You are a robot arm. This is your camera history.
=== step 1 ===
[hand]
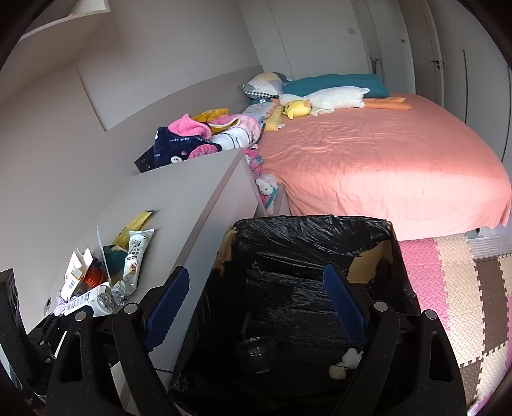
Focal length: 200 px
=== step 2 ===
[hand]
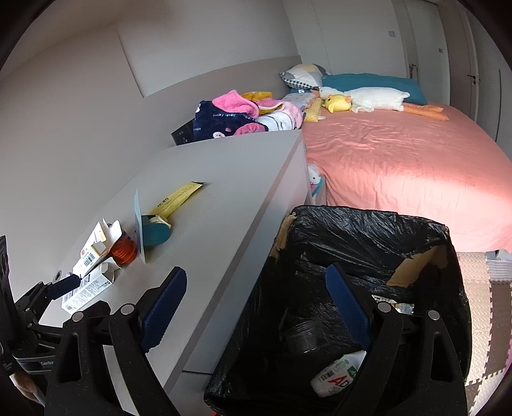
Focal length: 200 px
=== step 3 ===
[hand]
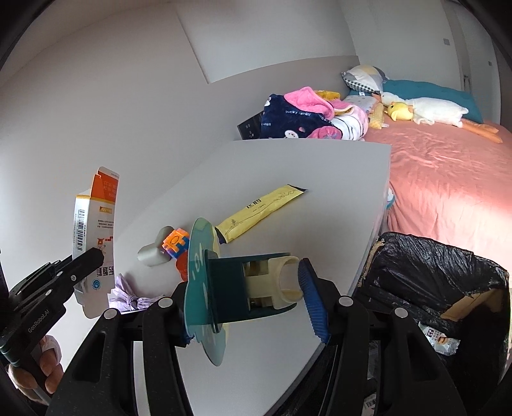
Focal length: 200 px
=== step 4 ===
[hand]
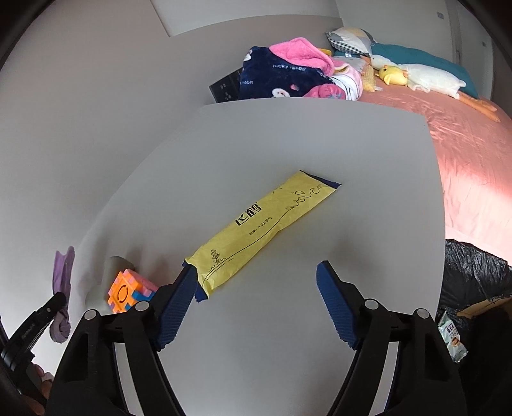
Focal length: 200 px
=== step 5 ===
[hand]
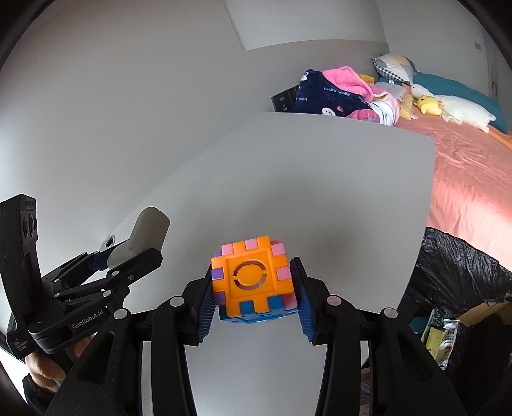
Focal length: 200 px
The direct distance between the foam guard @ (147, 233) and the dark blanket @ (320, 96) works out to 609 mm.
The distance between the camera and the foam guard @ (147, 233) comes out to 157 mm.
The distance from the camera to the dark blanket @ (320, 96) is 513 mm.
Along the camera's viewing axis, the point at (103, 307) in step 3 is 129 mm out.
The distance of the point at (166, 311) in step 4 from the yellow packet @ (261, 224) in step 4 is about 98 mm.
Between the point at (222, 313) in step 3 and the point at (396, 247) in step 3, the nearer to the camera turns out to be the point at (222, 313) in step 3.
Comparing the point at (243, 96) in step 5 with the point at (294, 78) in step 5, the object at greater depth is the point at (294, 78) in step 5.
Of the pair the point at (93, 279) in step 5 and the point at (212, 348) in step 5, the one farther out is the point at (93, 279) in step 5.
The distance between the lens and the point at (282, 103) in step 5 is 596 mm.
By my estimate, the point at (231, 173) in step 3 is 450 mm from the camera.
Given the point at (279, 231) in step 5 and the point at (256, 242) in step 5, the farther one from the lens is the point at (279, 231) in step 5.
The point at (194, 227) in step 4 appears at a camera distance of 200 mm.
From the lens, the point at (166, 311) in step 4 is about 71 mm away.
